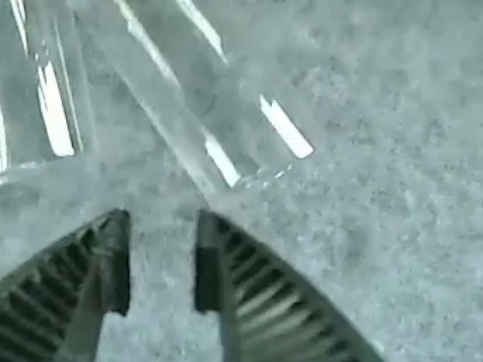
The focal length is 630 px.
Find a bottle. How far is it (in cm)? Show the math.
Pixel: (230, 133)
Endpoints: (115, 68), (201, 11)
Apparent size = √((201 - 115)² + (68 - 11)²) = 103 px
Physical size ≈ 3.7 cm
Depth = focal length × physical size / apparent size = 630 × 3.7 / 103 = 22.6 cm
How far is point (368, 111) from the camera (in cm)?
23.4
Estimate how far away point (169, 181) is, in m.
0.211
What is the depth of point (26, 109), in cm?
20.4
